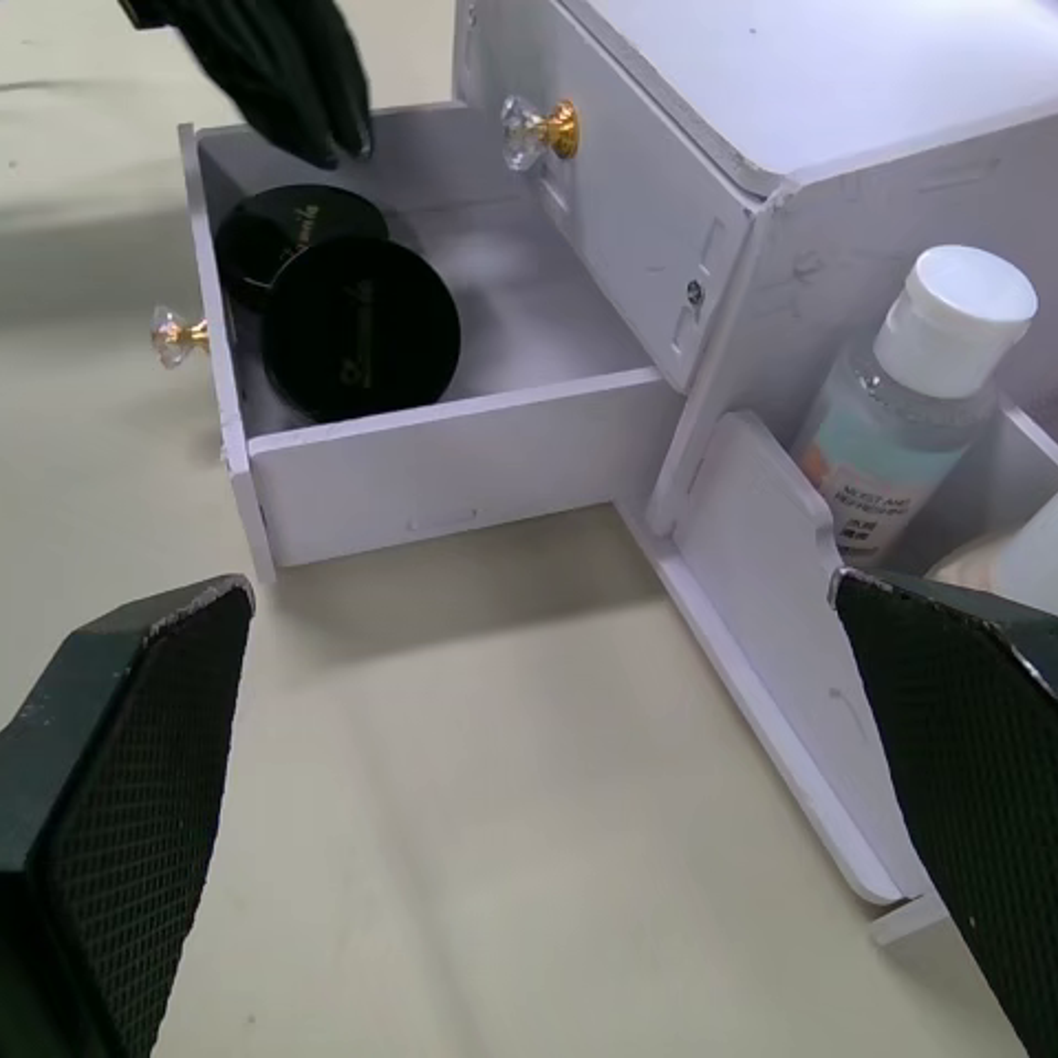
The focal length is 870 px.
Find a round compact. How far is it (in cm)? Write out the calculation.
Location: (362, 331)
Edge pixels: (263, 343), (456, 308)
Size in pixels = √((456 − 263)² + (343 − 308)²) = 196 px
Real size ≈ 5.2 cm
Distance = focal length × real size / size in pixels = 870 × 5.2 / 196 = 23.1 cm
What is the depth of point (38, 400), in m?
0.27
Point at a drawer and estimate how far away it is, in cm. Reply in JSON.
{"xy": [552, 419], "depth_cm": 21.1}
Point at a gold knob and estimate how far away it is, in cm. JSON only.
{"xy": [175, 336], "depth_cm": 24.8}
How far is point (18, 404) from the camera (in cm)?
26.8
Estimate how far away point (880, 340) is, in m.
0.17
